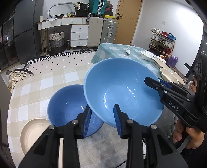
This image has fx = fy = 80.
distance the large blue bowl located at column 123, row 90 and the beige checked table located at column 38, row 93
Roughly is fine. 0.38 meters
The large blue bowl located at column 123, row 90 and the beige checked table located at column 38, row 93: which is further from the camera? The beige checked table is deeper.
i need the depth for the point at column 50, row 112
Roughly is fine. Approximately 0.19 meters.
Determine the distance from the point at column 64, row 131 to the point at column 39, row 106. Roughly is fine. Close to 0.31 meters.
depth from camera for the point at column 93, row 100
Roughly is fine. Its depth is about 0.14 meters.
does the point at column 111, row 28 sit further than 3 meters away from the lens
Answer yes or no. No
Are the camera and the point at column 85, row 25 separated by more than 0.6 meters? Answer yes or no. Yes
